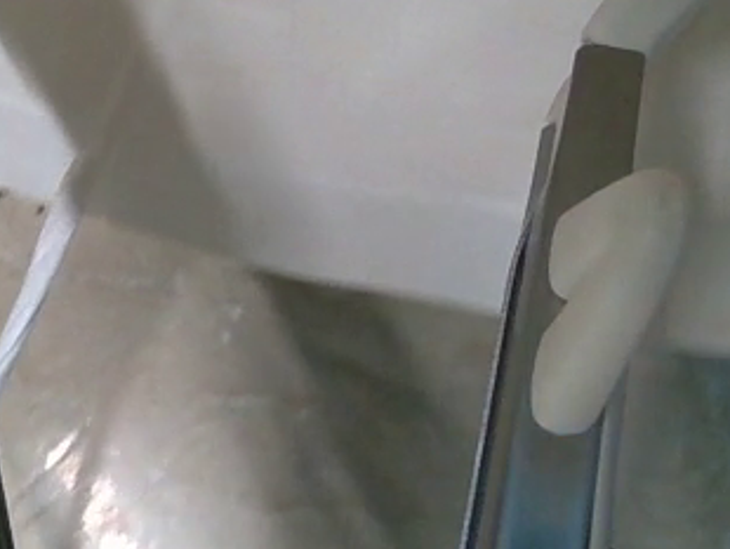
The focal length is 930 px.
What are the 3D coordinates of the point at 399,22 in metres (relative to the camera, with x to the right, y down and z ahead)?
(0.006, -0.043, 0.159)

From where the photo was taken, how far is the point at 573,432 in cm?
7.9

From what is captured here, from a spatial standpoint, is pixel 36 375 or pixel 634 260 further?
pixel 36 375

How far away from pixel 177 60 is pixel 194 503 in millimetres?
78

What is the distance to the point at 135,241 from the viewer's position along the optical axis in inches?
6.45

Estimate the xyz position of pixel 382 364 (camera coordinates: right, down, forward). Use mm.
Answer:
(3, 15, 159)

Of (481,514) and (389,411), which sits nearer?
(481,514)

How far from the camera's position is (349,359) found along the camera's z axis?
0.522 ft

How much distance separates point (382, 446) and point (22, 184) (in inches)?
3.18

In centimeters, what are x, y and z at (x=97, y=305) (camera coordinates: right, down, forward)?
(-4.8, 0.6, 16.3)

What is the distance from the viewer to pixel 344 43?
159mm

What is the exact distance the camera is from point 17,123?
163mm

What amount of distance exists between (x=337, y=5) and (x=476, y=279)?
5.2cm

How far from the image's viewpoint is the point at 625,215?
0.278ft

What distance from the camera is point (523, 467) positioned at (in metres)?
0.078

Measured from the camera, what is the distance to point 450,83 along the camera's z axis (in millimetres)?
157

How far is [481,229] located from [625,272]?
0.251ft

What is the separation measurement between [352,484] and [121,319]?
0.163 feet

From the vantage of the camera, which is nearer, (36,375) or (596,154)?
(596,154)

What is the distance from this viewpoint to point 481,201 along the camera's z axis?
0.517ft
